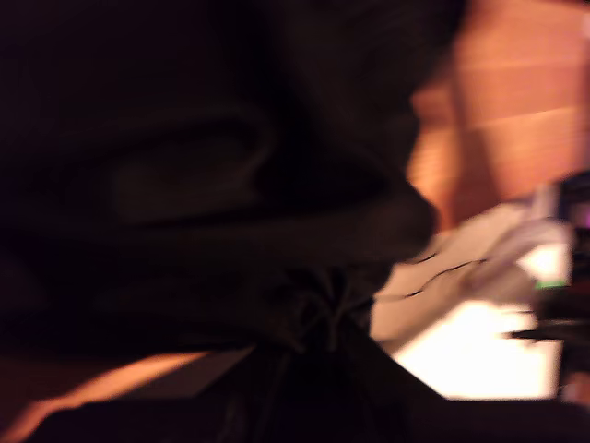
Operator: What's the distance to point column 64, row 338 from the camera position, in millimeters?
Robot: 148 mm.
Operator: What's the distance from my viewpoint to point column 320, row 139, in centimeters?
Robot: 19.9 cm.
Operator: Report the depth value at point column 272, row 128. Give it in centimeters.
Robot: 19.0 cm.
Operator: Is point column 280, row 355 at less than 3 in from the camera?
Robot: No.
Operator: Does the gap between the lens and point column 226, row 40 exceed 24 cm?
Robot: No.
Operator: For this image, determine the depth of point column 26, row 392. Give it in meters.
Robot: 0.143 m.
